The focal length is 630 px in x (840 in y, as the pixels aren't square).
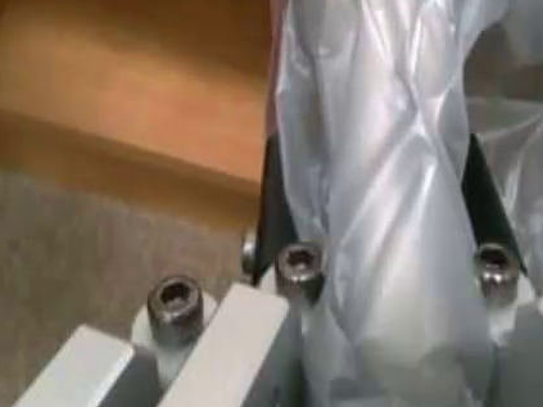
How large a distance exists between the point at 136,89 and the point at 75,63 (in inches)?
1.97

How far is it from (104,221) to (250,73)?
0.482ft

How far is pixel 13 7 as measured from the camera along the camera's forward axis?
49.6cm

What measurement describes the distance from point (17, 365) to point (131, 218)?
0.116 m

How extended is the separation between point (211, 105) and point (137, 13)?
9.6 centimetres

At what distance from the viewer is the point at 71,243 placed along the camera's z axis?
483 millimetres

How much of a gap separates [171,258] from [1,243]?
0.123 metres

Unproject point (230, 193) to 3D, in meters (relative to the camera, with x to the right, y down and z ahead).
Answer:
(-0.031, -0.007, 0.493)

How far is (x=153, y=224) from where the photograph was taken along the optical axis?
50.8cm

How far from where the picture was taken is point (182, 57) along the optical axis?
0.511 metres

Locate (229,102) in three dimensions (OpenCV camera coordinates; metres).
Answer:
(-0.033, -0.062, 0.499)

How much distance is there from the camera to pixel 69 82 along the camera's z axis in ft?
1.552

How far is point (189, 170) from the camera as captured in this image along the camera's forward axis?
1.532ft

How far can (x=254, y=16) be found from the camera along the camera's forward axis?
0.555 metres

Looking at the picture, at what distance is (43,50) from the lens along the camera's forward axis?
48.2cm

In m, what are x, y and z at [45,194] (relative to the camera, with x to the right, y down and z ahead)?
(-0.175, -0.006, 0.496)

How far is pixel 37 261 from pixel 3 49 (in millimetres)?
124

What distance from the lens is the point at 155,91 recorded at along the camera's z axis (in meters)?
0.487
